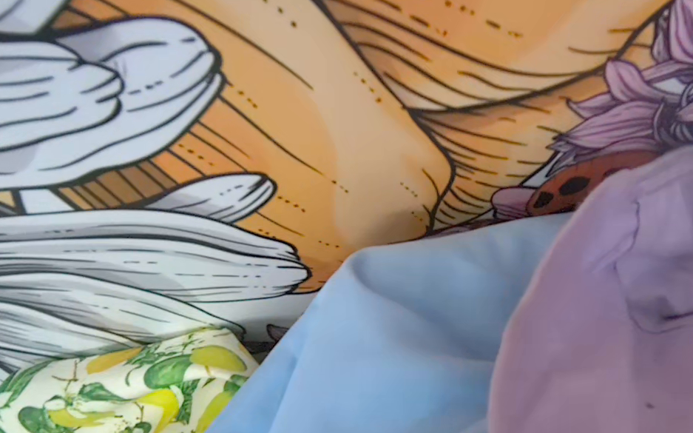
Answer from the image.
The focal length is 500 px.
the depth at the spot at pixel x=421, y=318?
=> 15.1 cm
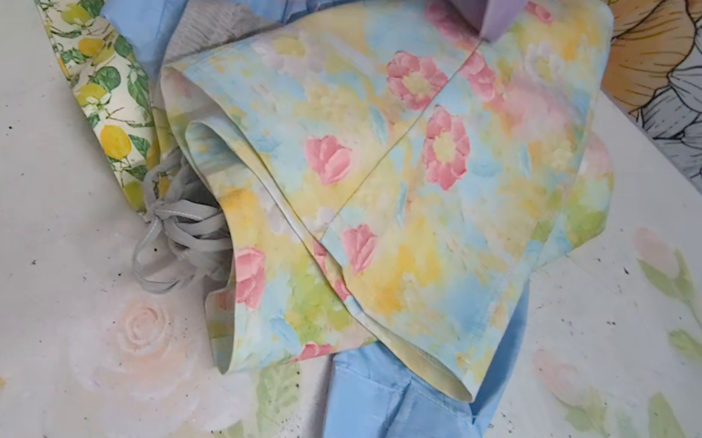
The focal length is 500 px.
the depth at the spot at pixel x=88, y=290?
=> 28.2 cm
